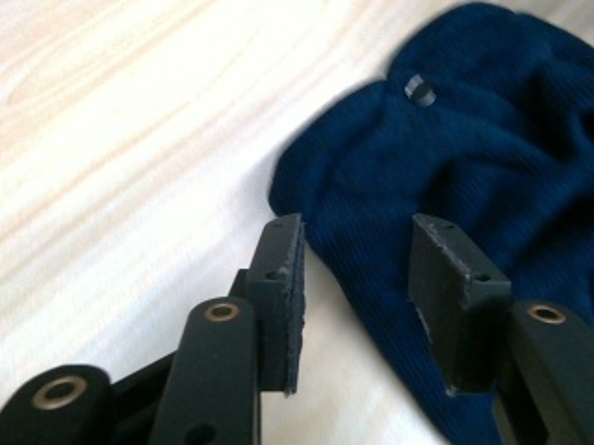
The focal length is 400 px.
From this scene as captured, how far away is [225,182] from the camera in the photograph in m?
0.172

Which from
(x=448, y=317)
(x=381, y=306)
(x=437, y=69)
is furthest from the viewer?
(x=437, y=69)

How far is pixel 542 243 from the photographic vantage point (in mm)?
145

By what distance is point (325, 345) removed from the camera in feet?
0.498

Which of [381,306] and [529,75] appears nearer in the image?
[381,306]

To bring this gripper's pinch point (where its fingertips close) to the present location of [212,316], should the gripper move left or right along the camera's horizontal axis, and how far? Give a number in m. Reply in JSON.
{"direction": "left", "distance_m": 0.031}

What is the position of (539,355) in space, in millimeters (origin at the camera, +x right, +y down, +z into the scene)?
(36, 20, 57)

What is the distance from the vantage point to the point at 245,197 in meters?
0.170

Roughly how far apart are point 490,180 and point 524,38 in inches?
3.11

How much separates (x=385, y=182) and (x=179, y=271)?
86 mm

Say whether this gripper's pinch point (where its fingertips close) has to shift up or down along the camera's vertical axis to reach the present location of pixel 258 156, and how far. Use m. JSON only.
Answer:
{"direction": "up", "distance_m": 0.036}

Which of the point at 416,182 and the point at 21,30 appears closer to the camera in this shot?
the point at 416,182

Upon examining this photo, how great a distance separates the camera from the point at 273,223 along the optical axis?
100mm

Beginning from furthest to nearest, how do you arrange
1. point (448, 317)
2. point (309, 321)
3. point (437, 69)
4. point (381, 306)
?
1. point (437, 69)
2. point (309, 321)
3. point (381, 306)
4. point (448, 317)

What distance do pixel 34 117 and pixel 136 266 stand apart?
8.2 cm

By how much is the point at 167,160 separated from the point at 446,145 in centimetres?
11.6

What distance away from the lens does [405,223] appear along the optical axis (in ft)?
0.445

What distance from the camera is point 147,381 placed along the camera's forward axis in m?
0.068

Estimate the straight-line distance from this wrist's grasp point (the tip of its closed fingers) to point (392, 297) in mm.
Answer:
30

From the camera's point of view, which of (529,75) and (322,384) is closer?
(322,384)

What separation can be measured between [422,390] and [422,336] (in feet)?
0.079

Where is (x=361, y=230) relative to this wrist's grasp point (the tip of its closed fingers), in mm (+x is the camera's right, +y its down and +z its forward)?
(4, -5, 19)

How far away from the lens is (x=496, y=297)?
0.071 meters

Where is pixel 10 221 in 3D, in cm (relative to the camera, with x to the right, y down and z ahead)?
(-11.1, 0.0, 16.2)

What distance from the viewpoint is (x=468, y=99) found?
0.171 m

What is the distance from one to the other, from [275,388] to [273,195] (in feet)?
0.274

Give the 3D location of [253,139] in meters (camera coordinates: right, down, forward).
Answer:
(-0.019, -0.037, 0.180)
